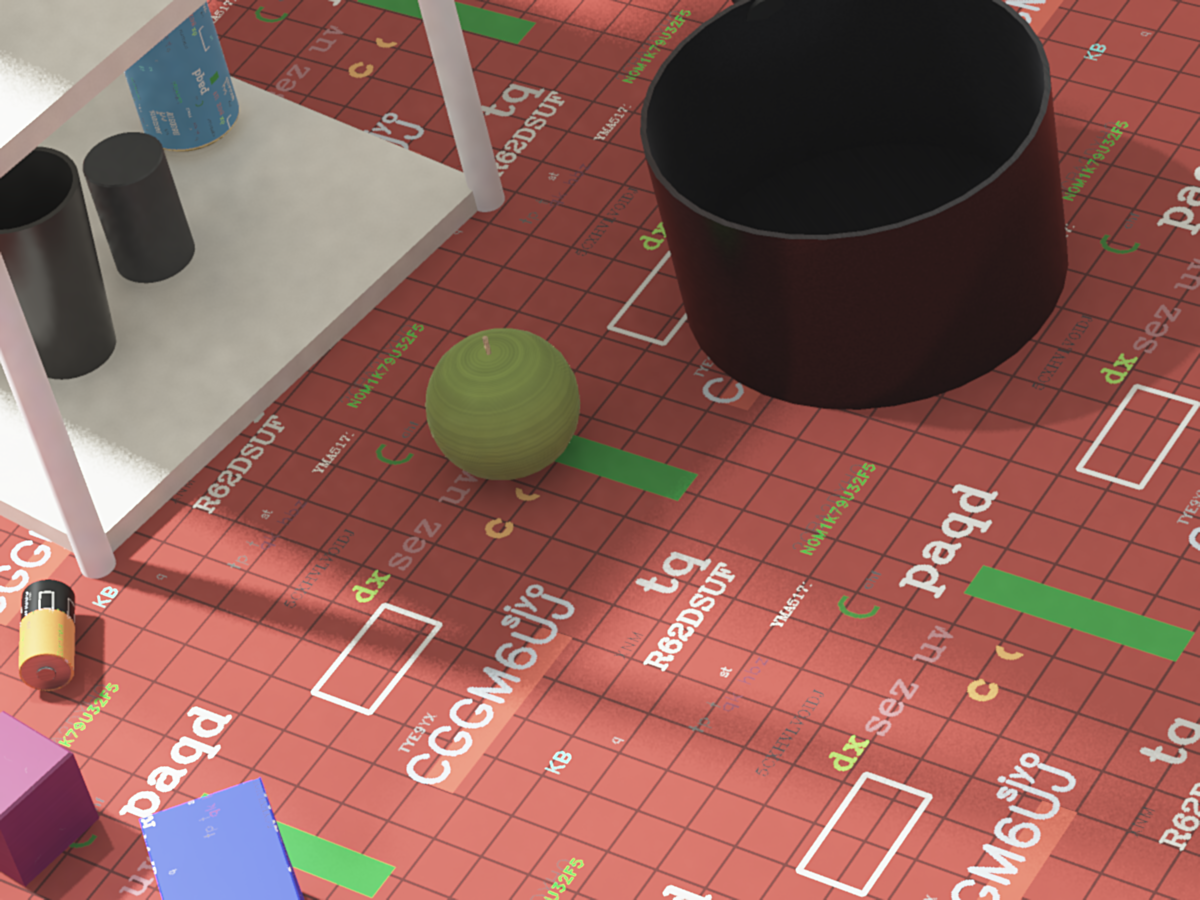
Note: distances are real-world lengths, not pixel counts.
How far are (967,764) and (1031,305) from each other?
0.275 metres

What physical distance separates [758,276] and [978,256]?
0.104 meters

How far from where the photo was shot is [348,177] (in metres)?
2.194

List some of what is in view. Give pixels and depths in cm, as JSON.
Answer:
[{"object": "battery", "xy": [47, 635], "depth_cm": 197.5}, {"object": "cup", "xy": [55, 264], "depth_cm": 206.1}]

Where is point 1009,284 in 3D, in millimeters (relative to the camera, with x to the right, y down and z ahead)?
(197, -79, 1998)

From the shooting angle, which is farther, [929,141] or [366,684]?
[929,141]

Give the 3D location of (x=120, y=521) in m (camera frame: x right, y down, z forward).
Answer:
(-0.235, 0.035, 2.040)

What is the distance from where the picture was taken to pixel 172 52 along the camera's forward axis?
2.183 m

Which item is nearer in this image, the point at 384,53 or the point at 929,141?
the point at 929,141

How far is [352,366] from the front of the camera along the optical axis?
210.9 centimetres

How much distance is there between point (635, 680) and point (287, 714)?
165 mm

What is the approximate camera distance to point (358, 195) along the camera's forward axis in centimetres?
218.2

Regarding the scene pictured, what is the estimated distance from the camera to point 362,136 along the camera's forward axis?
2217mm

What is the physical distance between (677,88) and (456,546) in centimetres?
25.8

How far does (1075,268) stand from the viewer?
2.066 m

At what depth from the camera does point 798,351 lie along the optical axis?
6.569 feet

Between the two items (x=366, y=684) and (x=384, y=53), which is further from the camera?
(x=384, y=53)

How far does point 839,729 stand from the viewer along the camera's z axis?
187.8 cm
